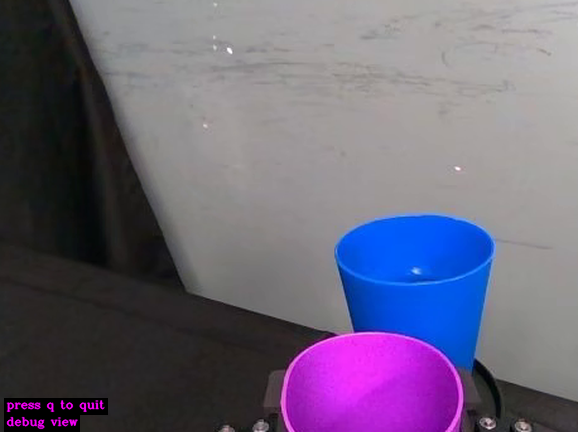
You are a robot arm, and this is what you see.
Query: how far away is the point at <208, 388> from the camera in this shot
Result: 394mm
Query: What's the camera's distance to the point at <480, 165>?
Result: 556mm
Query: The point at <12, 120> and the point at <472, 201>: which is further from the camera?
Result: the point at <12, 120>
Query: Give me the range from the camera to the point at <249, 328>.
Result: 451mm
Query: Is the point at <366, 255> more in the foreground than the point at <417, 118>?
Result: yes
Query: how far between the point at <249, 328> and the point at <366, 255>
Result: 255mm
